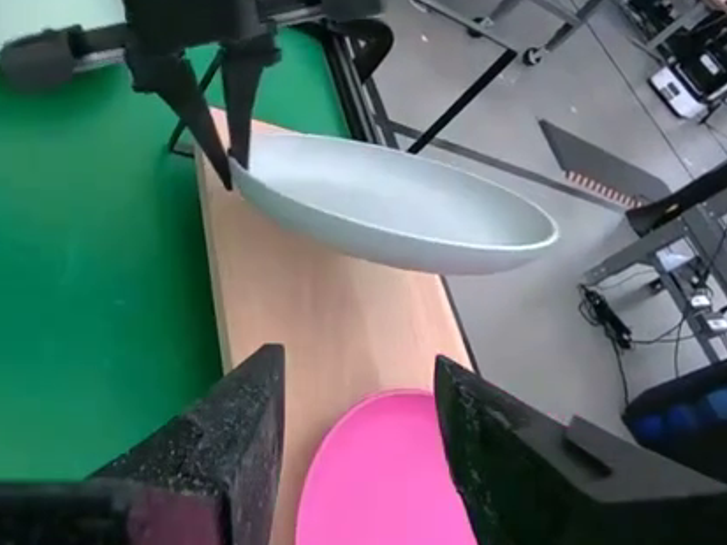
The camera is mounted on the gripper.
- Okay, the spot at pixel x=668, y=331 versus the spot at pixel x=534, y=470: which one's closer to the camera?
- The spot at pixel x=534, y=470.
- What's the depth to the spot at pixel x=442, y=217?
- 37.7 centimeters.
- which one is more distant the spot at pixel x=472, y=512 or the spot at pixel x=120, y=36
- The spot at pixel x=120, y=36.
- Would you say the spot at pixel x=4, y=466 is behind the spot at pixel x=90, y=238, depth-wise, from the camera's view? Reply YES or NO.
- NO.
